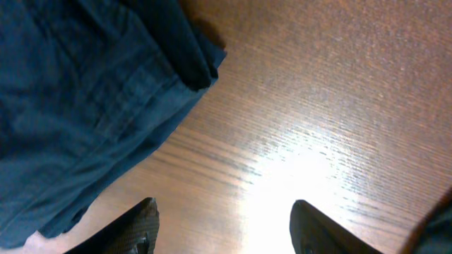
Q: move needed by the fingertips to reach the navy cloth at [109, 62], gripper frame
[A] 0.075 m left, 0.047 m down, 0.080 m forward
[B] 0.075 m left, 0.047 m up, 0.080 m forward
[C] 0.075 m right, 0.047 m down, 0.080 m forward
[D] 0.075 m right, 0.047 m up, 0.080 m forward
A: B
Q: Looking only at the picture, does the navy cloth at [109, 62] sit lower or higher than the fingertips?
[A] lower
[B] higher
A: B
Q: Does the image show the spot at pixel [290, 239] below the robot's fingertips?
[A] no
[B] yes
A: B
